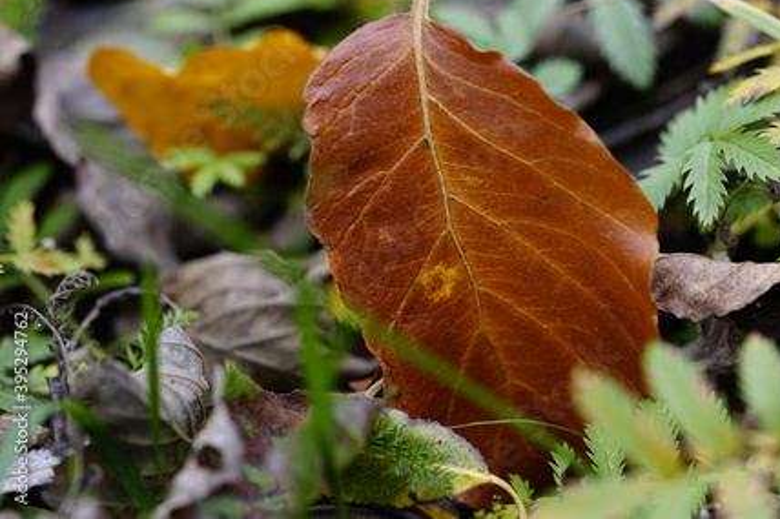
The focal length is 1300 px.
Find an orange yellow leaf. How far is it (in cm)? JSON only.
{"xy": [206, 91], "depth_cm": 30.5}
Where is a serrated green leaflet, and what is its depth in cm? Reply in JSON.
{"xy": [410, 463], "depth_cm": 19.6}
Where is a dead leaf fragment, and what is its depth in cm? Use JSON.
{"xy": [476, 224], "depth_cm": 21.2}
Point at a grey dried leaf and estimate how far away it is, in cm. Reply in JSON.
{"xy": [718, 283], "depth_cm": 21.0}
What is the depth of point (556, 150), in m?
0.215
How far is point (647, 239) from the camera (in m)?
0.212
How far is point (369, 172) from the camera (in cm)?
21.2
